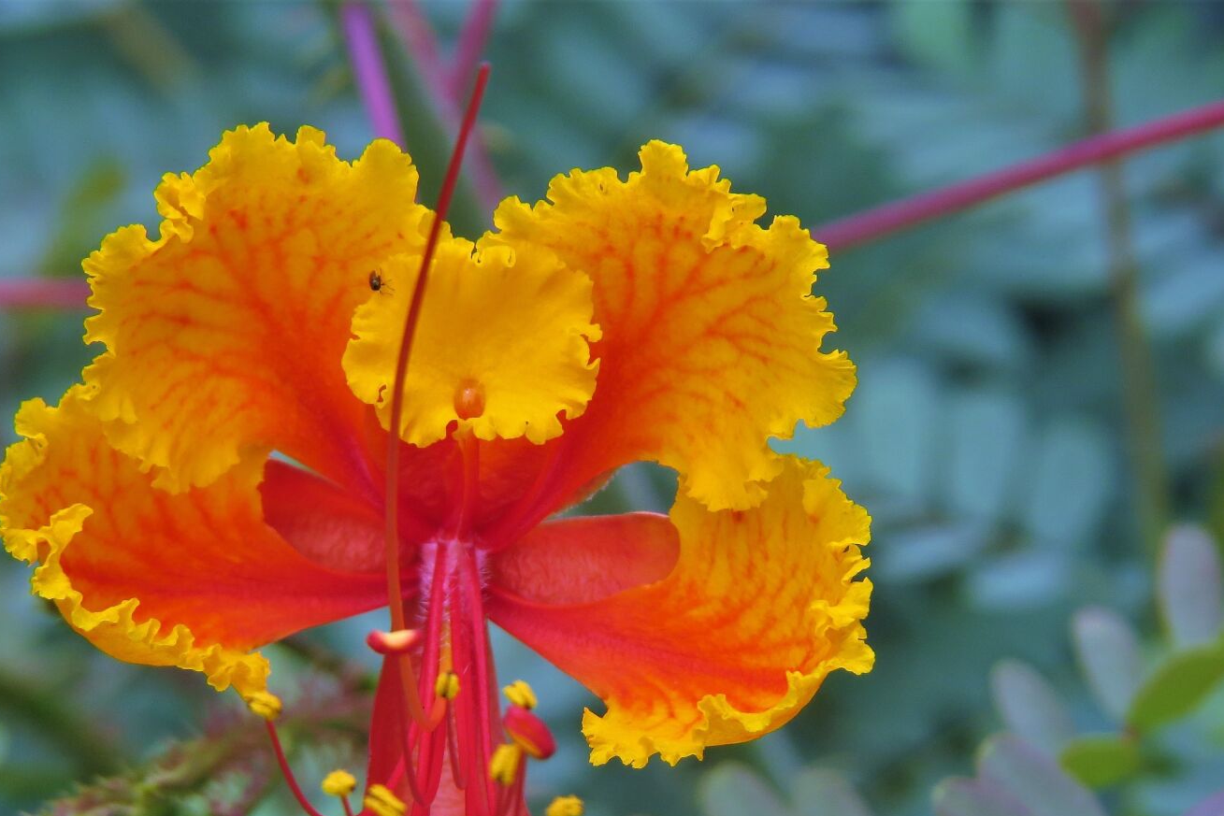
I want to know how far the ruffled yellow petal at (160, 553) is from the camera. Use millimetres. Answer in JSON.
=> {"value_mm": 140}
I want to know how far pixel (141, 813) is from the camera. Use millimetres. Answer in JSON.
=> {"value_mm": 139}
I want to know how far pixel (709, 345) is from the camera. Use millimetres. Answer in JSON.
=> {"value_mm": 139}
